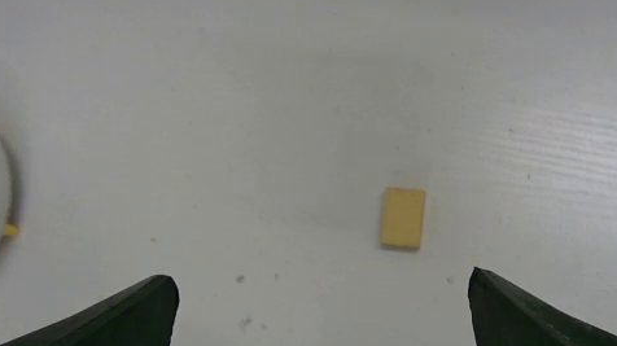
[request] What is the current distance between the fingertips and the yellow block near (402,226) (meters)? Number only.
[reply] 0.145
